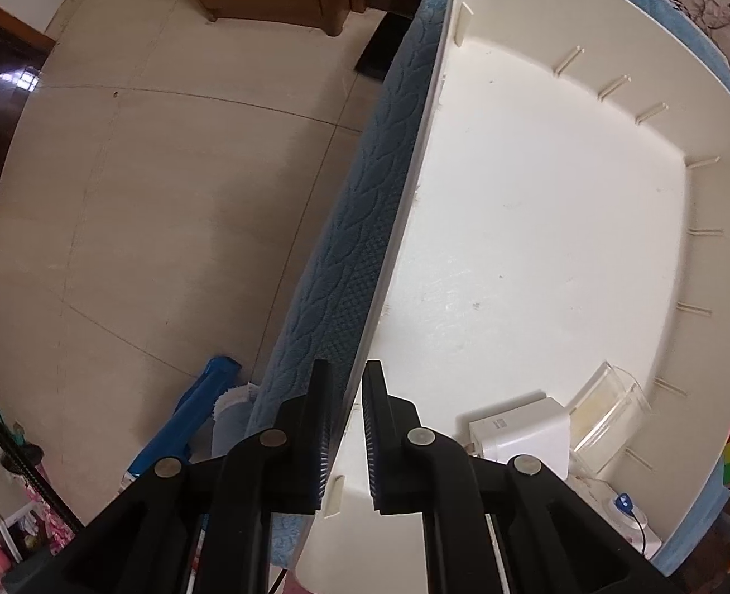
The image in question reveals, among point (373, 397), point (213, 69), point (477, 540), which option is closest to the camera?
point (477, 540)

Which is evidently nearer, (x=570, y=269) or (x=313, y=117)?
(x=570, y=269)

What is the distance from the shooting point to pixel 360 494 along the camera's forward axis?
0.223 metres

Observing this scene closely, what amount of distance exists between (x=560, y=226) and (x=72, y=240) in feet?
5.443

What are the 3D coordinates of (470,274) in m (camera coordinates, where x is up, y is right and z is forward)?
(0.014, 0.066, 0.207)

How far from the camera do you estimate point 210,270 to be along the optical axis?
107.7 cm

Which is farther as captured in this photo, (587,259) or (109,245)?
(109,245)

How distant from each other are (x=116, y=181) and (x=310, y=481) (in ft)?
4.820

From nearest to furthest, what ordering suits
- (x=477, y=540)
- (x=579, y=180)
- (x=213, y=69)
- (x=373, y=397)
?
(x=477, y=540), (x=373, y=397), (x=579, y=180), (x=213, y=69)

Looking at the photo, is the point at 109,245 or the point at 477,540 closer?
the point at 477,540

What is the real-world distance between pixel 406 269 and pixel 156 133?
1322 millimetres

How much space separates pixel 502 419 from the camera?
216 mm

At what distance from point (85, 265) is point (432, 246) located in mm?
1497

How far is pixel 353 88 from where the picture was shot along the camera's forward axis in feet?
3.374

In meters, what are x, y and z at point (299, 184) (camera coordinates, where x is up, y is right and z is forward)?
(0.367, -0.210, 1.056)

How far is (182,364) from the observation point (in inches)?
43.57

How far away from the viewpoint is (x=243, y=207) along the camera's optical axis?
106.1cm

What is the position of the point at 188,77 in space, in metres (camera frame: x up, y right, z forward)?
(0.865, -0.691, 1.013)

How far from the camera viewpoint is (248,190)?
1056mm

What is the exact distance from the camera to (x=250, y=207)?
1061 mm

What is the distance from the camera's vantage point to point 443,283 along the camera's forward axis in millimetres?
208

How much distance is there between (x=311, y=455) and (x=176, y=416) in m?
1.013

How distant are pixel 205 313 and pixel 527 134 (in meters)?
1.128
